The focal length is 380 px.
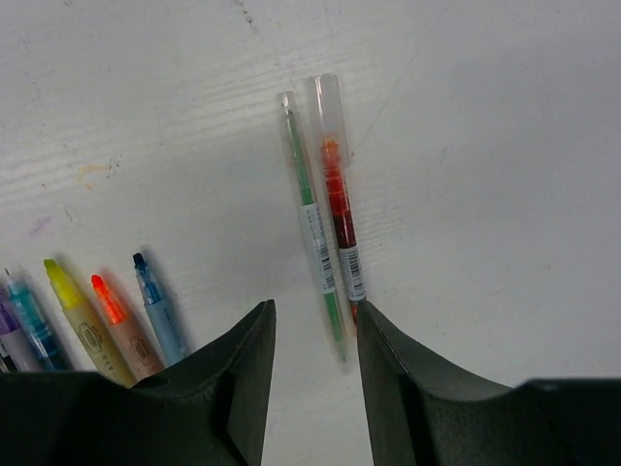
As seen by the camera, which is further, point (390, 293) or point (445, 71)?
point (390, 293)

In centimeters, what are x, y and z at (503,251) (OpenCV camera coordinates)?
(10.5, 0.7, 21.7)

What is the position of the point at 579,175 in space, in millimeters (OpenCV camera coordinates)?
(146, -36, 211)

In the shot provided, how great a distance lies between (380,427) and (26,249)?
18.5 centimetres

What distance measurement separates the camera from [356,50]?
179 millimetres

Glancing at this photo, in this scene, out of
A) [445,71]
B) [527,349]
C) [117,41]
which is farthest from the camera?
[527,349]

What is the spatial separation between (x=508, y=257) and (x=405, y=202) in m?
0.073

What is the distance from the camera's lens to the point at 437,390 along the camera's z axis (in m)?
0.067

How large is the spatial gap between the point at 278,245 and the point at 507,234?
12.8 cm

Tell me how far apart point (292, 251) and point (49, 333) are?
129 mm

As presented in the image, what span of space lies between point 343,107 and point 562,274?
16.3cm

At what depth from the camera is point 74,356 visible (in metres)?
0.199

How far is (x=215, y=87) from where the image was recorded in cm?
17.5

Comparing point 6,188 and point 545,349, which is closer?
point 6,188

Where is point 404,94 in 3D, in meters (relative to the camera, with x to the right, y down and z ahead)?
(0.042, -0.071, 0.187)

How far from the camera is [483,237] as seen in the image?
0.698 feet

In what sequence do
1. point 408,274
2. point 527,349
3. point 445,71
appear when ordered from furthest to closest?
point 527,349 > point 408,274 > point 445,71

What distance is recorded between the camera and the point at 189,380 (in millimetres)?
75

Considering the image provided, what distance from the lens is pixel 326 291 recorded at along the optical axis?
19.9 cm

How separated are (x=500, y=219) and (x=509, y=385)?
0.111 meters

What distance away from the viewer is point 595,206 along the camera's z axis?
0.713 feet

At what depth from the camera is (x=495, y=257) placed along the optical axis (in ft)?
0.712
